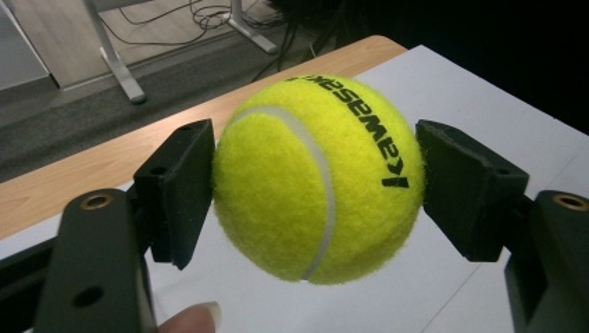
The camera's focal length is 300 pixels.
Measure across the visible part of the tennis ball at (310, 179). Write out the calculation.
Actual span ~ 5.6 cm
Opposite edges: (213, 179), (422, 179)
Span in pixels = 422 - 213 = 209 px
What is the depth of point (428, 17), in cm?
123.6
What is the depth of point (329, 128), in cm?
6.4
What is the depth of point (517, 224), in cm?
7.3
